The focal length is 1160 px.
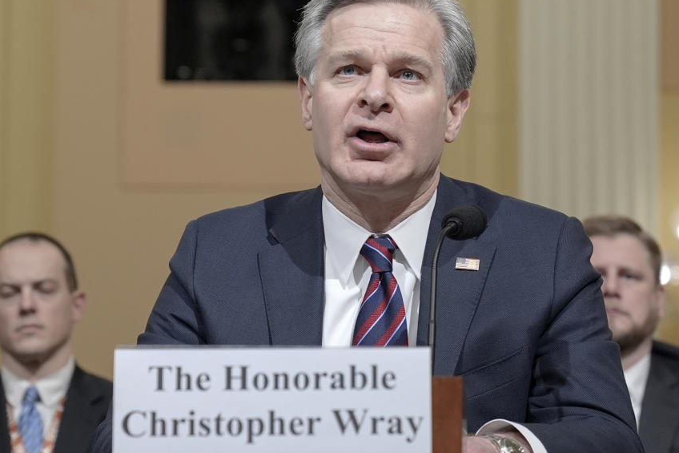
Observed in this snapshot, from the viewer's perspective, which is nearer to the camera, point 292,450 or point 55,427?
point 292,450

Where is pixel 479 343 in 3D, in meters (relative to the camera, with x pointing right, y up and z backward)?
(0.27, -0.22, -2.23)

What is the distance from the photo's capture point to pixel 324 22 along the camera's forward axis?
95.7 inches

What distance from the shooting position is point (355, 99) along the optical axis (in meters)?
2.30

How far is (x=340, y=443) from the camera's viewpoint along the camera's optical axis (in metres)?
1.50

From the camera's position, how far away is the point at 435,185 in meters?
2.51

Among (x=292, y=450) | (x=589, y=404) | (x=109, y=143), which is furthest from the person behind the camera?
(x=109, y=143)

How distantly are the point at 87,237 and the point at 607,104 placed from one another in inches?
118

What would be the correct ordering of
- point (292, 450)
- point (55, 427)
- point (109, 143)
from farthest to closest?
point (109, 143)
point (55, 427)
point (292, 450)

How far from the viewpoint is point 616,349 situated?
7.38ft

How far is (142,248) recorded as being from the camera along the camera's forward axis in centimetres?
649

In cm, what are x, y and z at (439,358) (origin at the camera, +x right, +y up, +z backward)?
(19, -25, -221)

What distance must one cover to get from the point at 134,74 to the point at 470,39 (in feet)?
14.2

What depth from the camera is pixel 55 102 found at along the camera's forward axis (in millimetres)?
6543

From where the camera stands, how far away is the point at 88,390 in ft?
13.6

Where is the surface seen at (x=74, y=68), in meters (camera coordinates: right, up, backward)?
(-1.50, 0.89, -6.55)

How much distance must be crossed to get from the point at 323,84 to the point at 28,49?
15.1 feet

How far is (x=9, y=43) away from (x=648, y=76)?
11.9 feet

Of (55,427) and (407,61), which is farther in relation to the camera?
(55,427)

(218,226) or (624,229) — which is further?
(624,229)

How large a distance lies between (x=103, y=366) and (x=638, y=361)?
321cm

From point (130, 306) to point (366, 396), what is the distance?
5.04 metres

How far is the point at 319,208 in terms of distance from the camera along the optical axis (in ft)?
8.23
